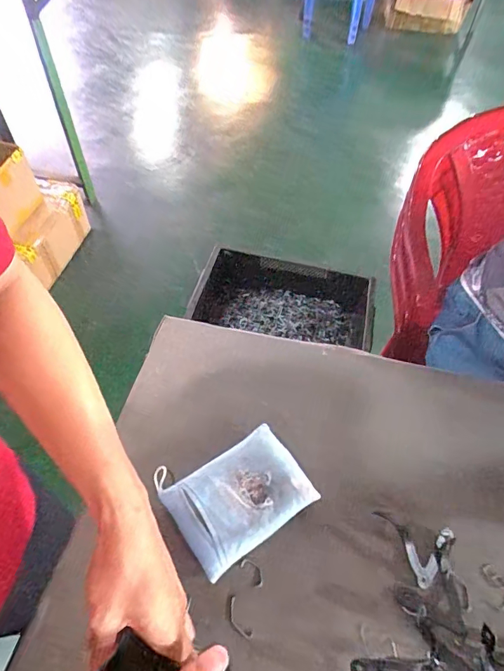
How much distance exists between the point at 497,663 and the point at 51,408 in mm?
528

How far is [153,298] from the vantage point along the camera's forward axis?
6.056 feet

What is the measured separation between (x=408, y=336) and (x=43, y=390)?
0.80 meters

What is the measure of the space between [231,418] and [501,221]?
3.406 ft

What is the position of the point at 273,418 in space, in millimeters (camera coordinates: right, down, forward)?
(30, 118, 631)

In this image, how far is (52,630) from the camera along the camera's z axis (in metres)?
0.52

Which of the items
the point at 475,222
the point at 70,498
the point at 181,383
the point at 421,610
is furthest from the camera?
the point at 475,222

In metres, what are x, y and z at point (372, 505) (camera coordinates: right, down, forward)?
(0.150, 0.212, 0.552)

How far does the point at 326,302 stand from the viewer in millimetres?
966

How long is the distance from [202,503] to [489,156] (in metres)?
1.05

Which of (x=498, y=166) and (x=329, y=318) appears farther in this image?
(x=498, y=166)

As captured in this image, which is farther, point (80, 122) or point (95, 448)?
point (80, 122)

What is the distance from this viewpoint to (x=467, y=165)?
1101 mm

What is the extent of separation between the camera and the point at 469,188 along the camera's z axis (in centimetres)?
114.0

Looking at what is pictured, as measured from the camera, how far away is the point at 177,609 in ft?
1.00

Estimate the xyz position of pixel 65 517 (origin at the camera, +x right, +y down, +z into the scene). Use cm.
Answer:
(-24.1, 23.4, 56.8)

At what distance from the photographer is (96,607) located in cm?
28.7

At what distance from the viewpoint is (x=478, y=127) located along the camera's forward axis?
1.01 metres

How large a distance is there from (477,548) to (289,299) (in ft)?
1.86

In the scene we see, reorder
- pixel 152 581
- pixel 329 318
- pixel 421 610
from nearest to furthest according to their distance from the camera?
1. pixel 152 581
2. pixel 421 610
3. pixel 329 318

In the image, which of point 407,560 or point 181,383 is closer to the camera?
point 407,560

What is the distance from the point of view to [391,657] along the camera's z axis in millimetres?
463

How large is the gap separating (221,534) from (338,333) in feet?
1.69
